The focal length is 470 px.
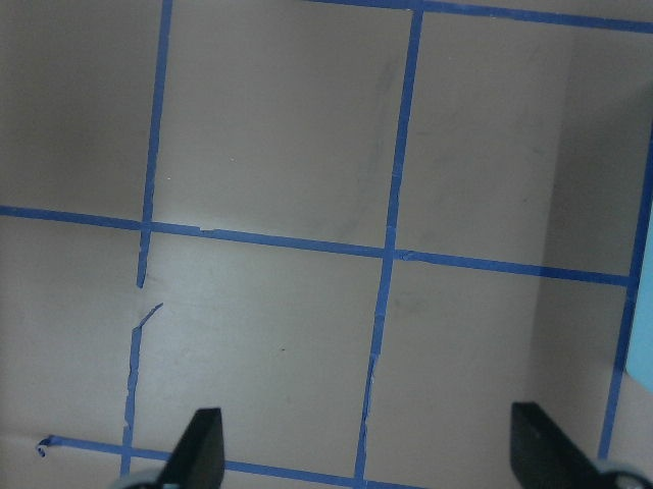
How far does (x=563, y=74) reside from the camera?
0.45m

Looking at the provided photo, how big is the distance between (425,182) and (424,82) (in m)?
0.10

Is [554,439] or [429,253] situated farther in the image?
[429,253]

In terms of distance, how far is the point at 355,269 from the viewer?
476mm

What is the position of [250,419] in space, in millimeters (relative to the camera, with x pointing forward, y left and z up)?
(495, 82, -183)

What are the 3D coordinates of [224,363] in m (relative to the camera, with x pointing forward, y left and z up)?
(0.492, 0.107, -0.123)

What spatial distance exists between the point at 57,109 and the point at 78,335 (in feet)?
0.77

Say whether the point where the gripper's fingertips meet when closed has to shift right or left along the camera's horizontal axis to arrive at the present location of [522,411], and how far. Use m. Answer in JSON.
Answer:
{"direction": "right", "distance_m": 0.045}

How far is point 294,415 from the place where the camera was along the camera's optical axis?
492mm

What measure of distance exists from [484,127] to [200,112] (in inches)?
10.95

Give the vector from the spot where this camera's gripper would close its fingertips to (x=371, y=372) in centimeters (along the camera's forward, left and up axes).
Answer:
(32.4, -3.2, -7.3)

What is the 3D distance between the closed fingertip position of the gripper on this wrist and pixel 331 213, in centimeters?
32.5

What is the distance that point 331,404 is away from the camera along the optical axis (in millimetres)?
489

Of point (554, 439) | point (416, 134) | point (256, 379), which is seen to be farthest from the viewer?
point (256, 379)

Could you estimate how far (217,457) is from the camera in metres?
0.14

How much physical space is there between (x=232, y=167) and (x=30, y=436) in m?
0.37

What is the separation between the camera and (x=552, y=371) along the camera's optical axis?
18.62 inches

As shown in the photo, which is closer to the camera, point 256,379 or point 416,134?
point 416,134

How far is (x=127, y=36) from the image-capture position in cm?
46.9

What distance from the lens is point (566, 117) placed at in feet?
1.48

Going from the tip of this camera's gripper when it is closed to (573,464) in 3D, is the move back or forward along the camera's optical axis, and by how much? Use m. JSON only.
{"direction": "back", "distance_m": 0.050}

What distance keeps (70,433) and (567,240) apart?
55.2cm

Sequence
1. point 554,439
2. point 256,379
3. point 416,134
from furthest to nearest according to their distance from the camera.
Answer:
point 256,379 > point 416,134 > point 554,439

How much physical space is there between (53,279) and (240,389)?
0.23m

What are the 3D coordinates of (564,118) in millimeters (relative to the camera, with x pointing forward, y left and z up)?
(452, -225, 120)

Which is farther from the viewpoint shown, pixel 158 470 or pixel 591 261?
pixel 158 470

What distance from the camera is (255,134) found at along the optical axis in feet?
1.54
